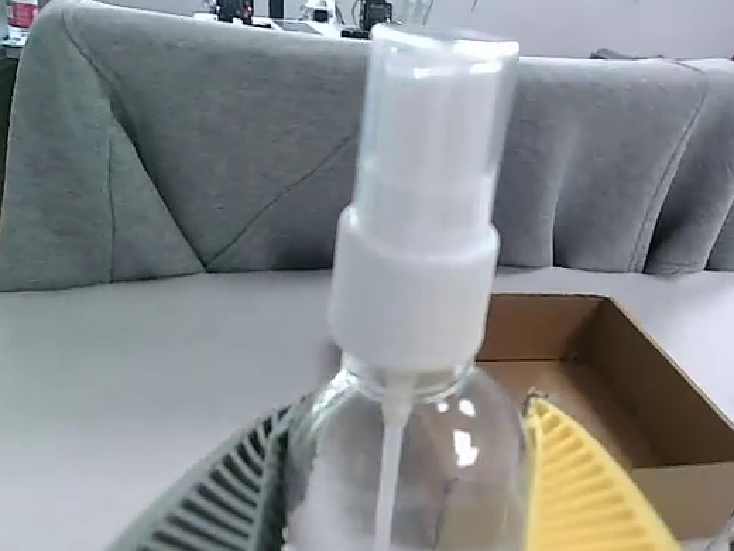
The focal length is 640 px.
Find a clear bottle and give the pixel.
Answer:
(404, 478)

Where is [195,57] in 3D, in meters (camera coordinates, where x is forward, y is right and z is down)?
(0.374, -0.099, -0.126)

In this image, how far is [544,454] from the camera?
100mm

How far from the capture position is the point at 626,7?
234.0 cm

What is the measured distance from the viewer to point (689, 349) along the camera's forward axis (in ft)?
1.43

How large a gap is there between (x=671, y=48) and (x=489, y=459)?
271.7 cm

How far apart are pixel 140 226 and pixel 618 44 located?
7.858ft

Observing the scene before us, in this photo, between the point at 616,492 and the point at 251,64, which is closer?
the point at 616,492

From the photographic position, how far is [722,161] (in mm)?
483

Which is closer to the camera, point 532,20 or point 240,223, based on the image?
point 240,223

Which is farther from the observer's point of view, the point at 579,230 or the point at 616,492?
the point at 579,230

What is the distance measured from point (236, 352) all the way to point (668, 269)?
1.190 feet

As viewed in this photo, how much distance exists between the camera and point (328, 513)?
103mm

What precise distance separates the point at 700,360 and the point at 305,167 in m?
0.30

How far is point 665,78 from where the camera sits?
0.46m

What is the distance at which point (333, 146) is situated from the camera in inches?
16.65

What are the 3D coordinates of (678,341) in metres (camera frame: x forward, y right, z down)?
(0.445, 0.220, 0.046)

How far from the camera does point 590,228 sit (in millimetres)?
511
